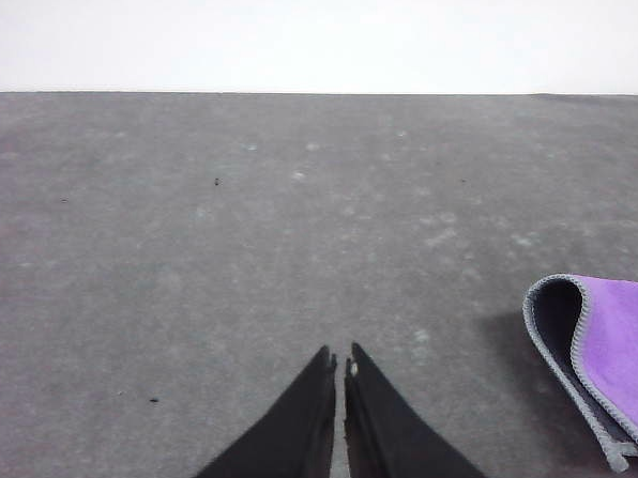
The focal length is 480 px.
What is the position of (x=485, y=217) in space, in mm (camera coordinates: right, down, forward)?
(144, -19, 417)

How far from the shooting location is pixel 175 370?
269 millimetres

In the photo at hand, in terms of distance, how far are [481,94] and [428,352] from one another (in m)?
0.55

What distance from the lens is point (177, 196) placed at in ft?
1.43

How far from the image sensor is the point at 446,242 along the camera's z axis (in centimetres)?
38.3

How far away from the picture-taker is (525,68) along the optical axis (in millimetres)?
699

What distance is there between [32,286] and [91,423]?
13.0 cm

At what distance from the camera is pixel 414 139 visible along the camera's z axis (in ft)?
1.86

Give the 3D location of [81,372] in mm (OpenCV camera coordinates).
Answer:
(-127, 72, 266)

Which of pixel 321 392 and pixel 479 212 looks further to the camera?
pixel 479 212

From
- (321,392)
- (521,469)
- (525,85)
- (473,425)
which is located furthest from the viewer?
(525,85)

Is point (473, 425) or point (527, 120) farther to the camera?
point (527, 120)

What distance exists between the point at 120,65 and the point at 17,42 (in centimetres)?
12.6

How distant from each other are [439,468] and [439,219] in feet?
1.17

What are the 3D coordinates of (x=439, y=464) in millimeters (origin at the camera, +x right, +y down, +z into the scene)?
(18, 35, 74)

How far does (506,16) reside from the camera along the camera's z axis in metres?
0.66

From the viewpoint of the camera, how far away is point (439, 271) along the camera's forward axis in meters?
0.35

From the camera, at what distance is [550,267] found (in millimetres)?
356

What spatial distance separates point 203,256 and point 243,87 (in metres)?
0.40

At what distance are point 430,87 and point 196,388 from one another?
1.923ft

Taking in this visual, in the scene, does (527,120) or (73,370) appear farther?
(527,120)

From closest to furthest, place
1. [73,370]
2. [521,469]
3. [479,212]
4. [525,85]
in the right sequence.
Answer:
[521,469]
[73,370]
[479,212]
[525,85]

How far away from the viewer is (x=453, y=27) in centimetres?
66.3
